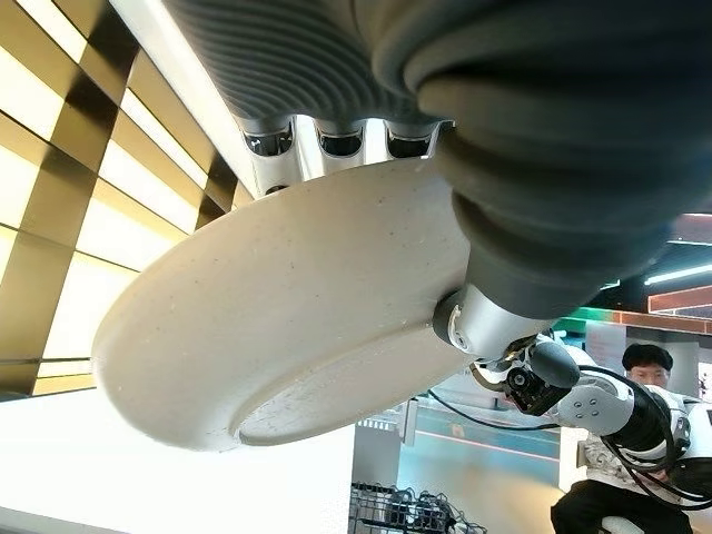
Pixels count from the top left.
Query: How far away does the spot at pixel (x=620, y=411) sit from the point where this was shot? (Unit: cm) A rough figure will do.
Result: 37 cm
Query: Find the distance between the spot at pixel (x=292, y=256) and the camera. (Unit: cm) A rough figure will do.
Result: 11 cm
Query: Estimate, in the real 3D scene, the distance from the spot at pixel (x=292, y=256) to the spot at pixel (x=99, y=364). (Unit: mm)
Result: 89 mm
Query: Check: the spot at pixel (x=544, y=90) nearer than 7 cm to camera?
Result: yes
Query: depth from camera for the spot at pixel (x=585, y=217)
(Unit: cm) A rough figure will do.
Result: 6 cm
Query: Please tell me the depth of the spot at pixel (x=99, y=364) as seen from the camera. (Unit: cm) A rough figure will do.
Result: 13 cm
